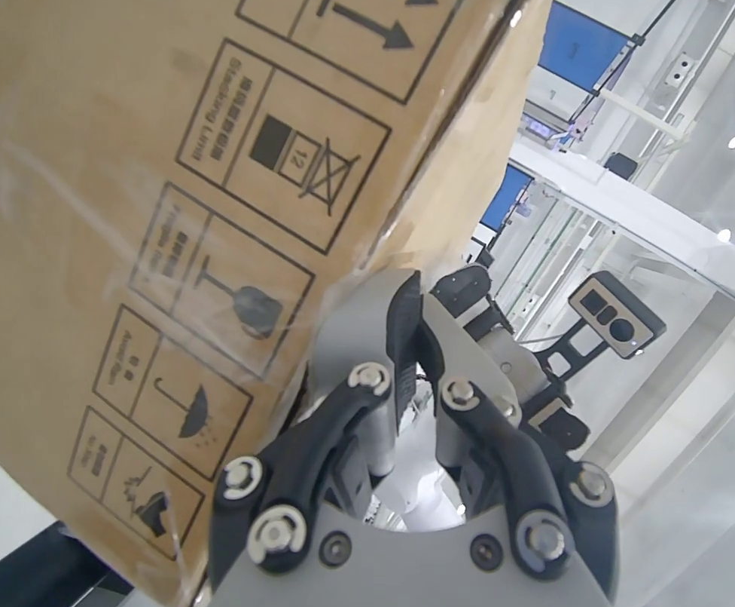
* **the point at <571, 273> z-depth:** 600.1 cm
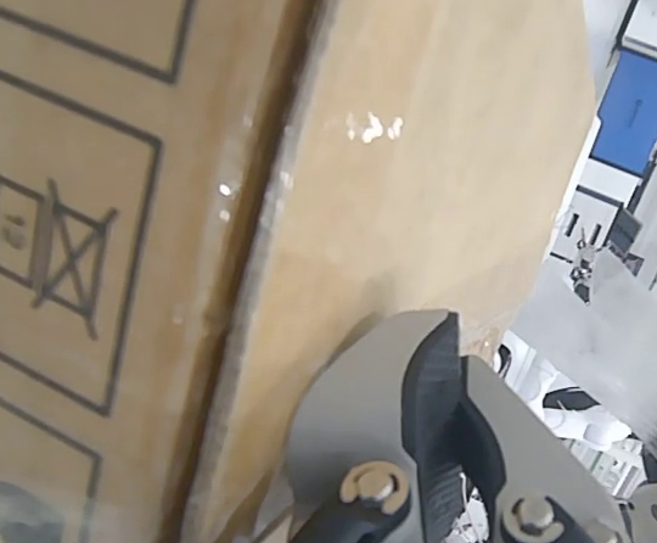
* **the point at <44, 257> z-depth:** 7.3 cm
